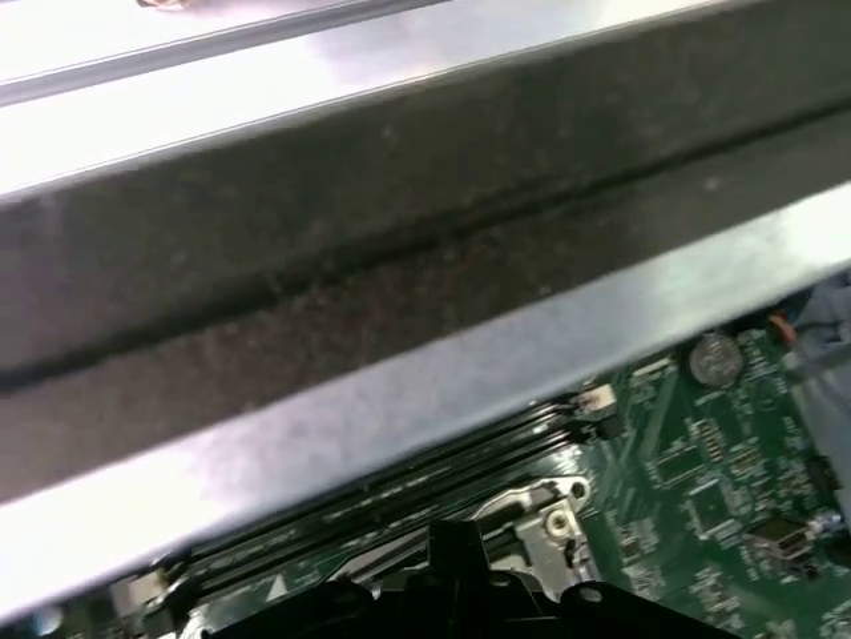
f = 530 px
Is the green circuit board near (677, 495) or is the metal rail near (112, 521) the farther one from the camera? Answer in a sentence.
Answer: Ranking the green circuit board near (677, 495) and the metal rail near (112, 521) by depth, the farther comes out as the green circuit board.
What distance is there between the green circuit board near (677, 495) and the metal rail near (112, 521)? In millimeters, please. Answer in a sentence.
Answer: The estimated distance from the metal rail near (112, 521) to the green circuit board near (677, 495) is 200 millimetres.
